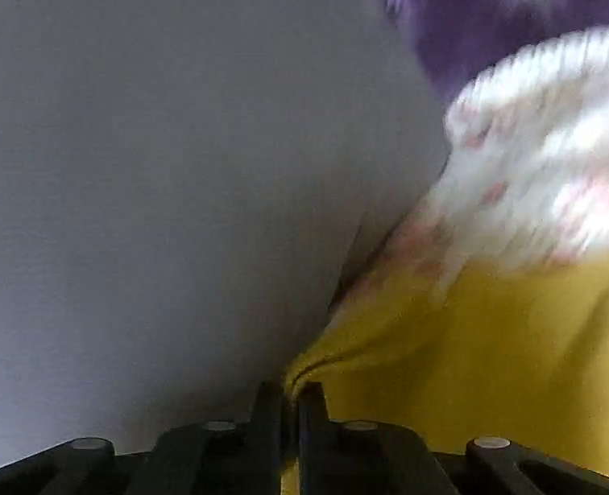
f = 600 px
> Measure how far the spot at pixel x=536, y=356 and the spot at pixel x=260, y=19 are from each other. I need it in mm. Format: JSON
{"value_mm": 138}
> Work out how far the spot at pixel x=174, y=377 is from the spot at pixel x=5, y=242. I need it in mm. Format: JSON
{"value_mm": 58}
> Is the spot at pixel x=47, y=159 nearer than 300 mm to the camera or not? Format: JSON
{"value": true}
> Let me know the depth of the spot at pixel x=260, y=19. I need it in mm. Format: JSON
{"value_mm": 183}
